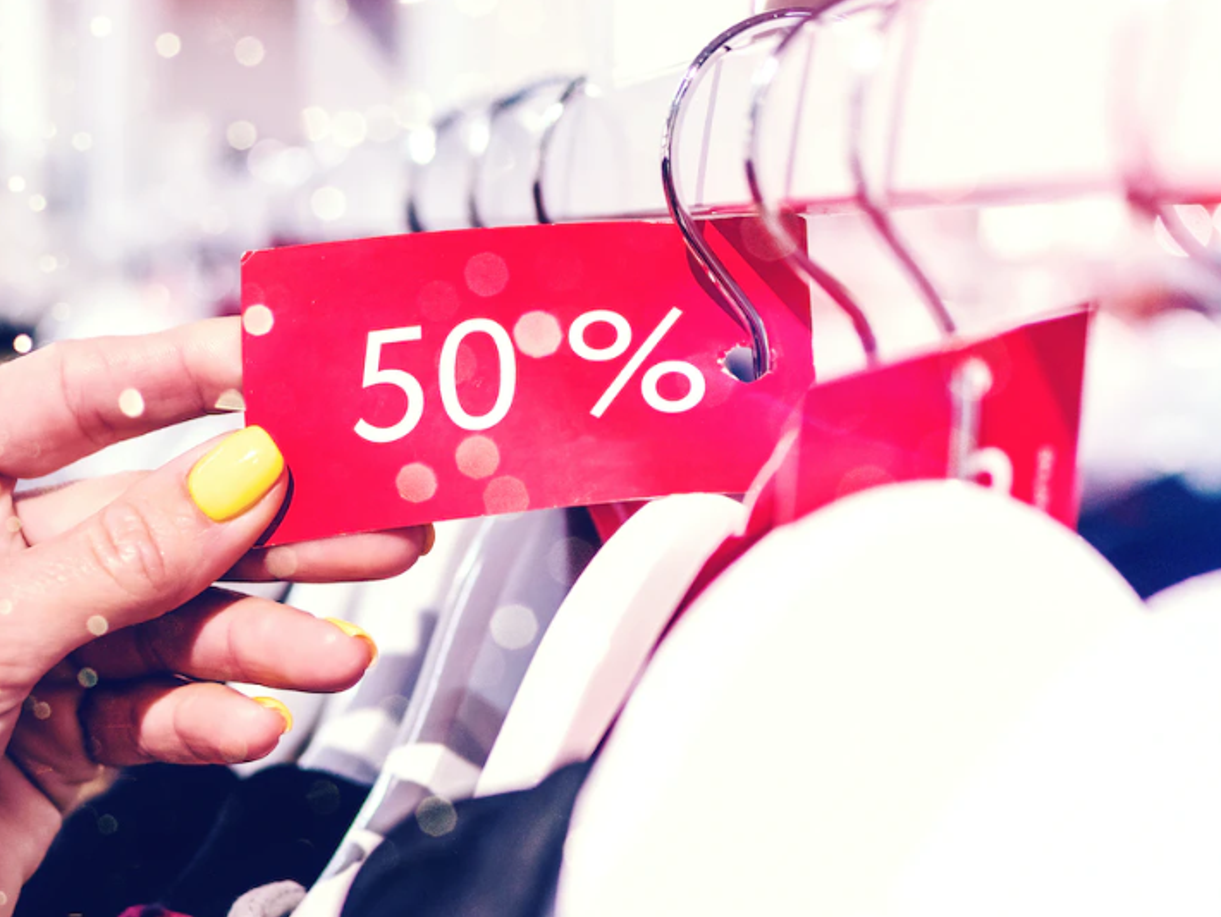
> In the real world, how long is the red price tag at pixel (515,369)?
About 3.9 inches, I think.
